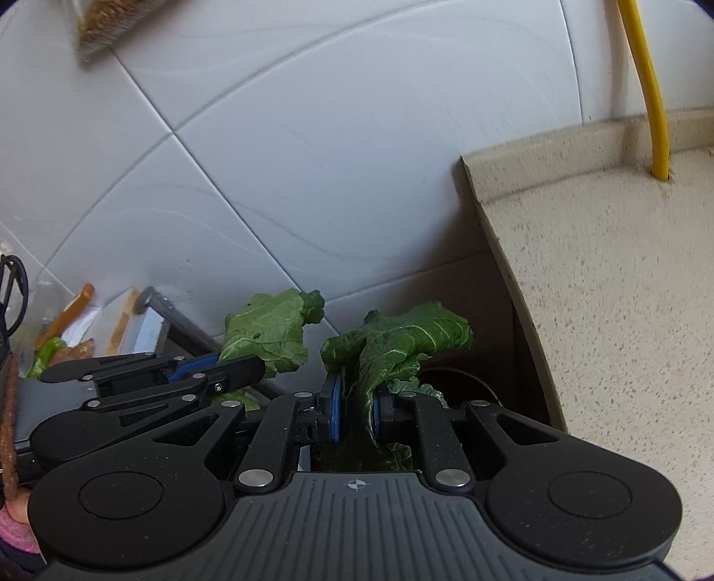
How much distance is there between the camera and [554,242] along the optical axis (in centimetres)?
20.7

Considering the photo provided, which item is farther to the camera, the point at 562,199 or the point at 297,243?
the point at 297,243

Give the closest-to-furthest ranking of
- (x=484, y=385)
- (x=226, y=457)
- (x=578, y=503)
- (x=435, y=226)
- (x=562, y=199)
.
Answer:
1. (x=578, y=503)
2. (x=226, y=457)
3. (x=562, y=199)
4. (x=435, y=226)
5. (x=484, y=385)

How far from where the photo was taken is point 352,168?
0.260 m

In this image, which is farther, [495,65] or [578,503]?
[495,65]

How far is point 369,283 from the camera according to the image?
1.203 feet

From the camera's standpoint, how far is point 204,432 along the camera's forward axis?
77mm

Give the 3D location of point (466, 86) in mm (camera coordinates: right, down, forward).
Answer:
(81, -166, 201)

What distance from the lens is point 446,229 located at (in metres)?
0.308

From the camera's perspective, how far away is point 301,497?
5.1 centimetres

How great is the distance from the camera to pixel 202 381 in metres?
0.156

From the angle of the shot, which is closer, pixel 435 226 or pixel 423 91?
pixel 423 91

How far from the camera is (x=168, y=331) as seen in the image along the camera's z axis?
14.40 inches

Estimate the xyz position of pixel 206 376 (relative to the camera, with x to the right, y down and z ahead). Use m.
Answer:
(-0.082, 0.038, 0.163)

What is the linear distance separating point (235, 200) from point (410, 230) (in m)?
0.168

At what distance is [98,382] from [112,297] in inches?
12.14

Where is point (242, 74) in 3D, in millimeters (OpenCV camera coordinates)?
(-86, -172, 192)

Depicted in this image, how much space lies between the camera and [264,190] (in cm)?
27.4

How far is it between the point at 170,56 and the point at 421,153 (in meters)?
0.221

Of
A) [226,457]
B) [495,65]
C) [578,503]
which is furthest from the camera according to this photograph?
[495,65]

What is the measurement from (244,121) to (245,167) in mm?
42

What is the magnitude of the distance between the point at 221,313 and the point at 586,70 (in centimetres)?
47.7

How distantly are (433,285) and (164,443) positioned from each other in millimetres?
336
